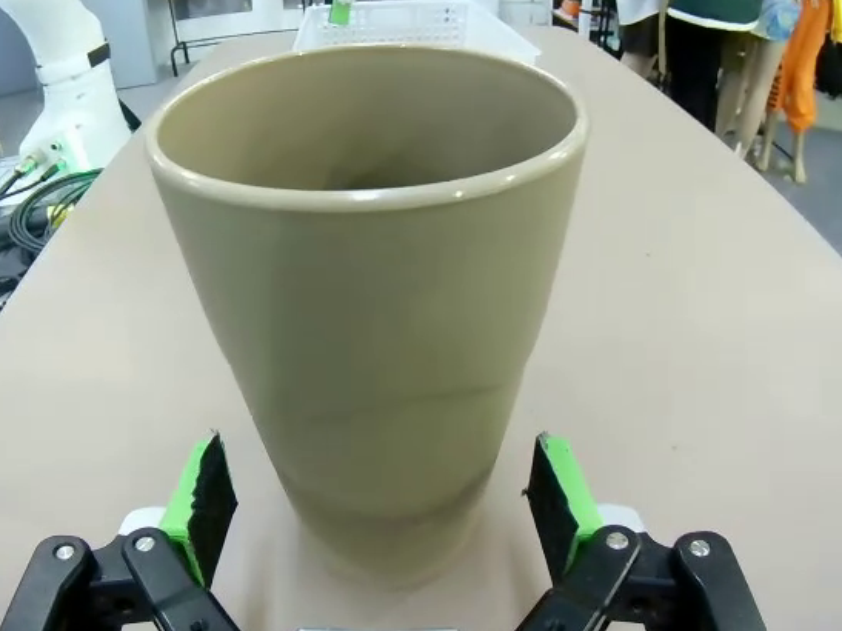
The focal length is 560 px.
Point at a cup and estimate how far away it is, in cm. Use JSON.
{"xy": [368, 285], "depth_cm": 7.7}
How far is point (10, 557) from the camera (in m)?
0.179
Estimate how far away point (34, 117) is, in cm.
328.3
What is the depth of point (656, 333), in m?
0.270
